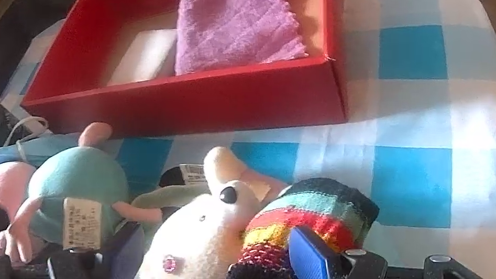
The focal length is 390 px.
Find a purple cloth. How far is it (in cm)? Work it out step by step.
Position in the image: (242, 26)
Endpoints: (177, 34), (295, 18)
Size in the image = sqrt((295 - 177)^2 + (34 - 18)^2) = 119 px
Real size ≈ 10.8 cm
Depth = focal length * real size / size in the image = 390 * 10.8 / 119 = 35.4 cm
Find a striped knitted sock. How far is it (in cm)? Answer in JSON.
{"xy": [335, 203], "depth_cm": 17.2}
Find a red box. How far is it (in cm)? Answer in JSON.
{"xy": [117, 2], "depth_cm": 43.4}
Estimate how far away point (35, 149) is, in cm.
29.7
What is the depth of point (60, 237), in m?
0.245
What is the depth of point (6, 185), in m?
0.259
